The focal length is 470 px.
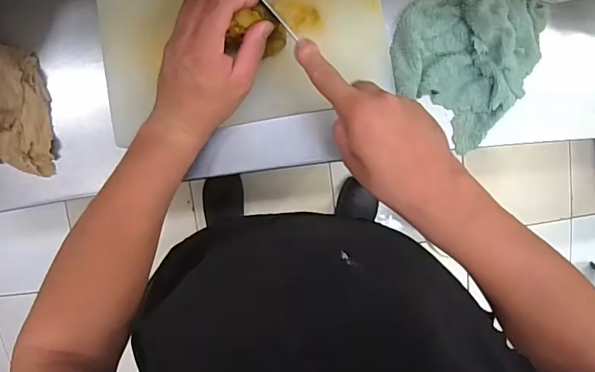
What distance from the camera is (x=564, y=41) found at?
0.572 metres

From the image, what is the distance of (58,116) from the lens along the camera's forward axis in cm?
46.0

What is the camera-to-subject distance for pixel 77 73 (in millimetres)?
453

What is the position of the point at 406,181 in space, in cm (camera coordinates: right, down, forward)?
(8.1, -0.4, 34.2)

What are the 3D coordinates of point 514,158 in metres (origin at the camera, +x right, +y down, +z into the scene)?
(0.699, -0.098, 1.402)

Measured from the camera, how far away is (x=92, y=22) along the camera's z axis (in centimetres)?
44.2

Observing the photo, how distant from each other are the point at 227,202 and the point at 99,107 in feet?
2.663

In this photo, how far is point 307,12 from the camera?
1.470ft

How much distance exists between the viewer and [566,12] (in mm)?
467

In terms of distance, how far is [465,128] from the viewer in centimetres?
47.9

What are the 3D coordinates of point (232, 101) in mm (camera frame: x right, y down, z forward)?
(-58, -75, 406)

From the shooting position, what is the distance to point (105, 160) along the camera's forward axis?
464 millimetres

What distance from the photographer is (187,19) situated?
0.385m

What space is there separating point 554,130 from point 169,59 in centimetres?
49.2

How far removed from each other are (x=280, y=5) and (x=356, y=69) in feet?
0.329
